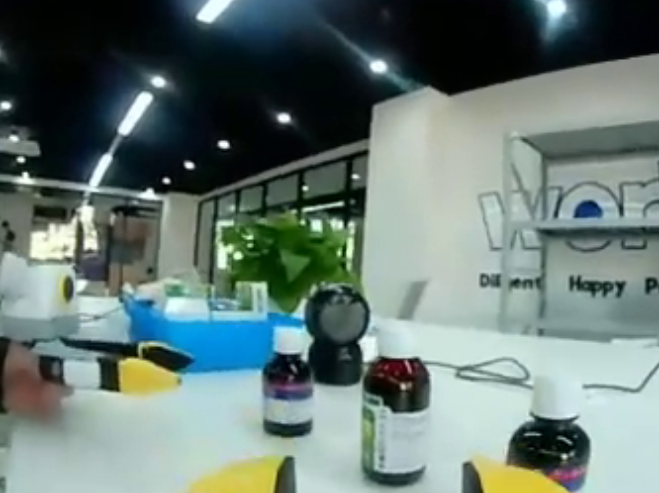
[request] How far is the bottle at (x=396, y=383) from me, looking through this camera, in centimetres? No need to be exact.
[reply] approximately 27 cm
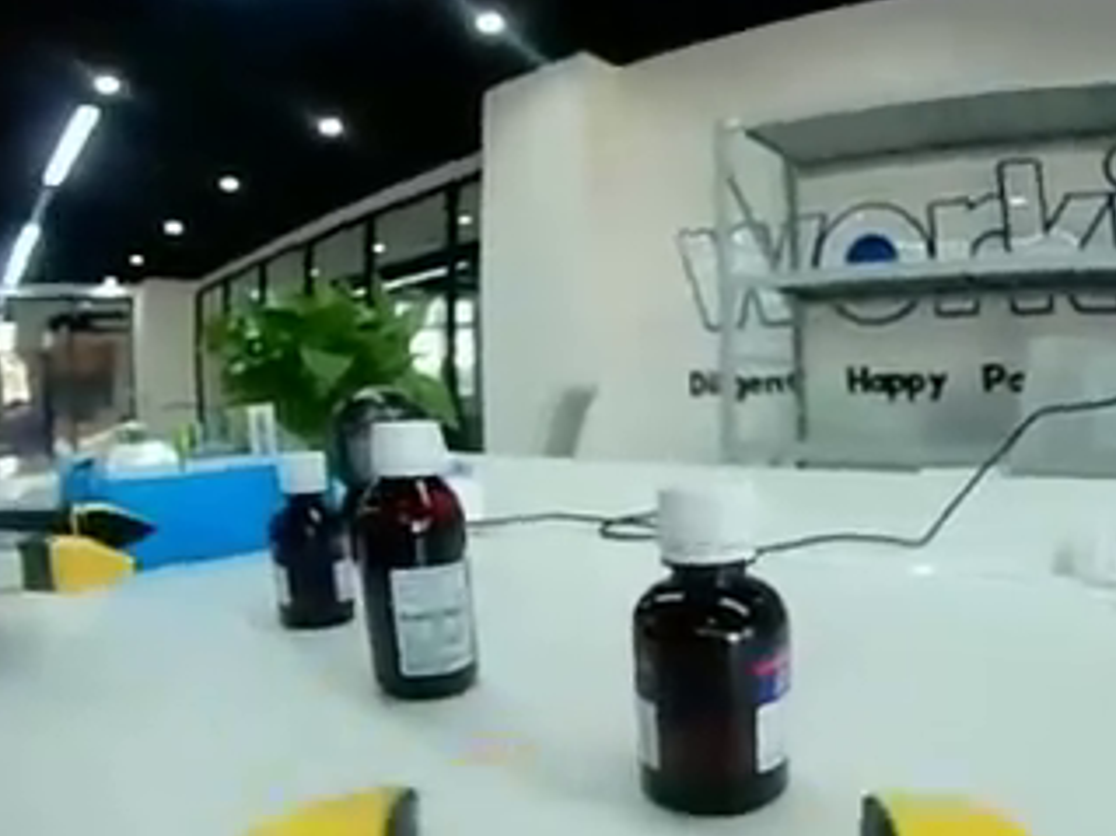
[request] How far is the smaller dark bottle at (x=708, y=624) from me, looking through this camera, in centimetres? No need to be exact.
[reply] approximately 20 cm
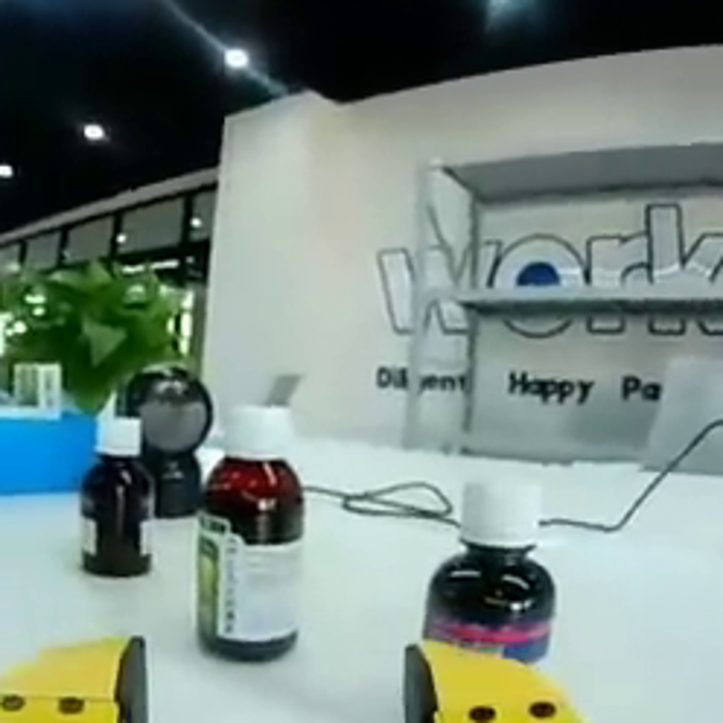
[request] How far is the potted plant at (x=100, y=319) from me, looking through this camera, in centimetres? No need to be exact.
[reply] approximately 89 cm
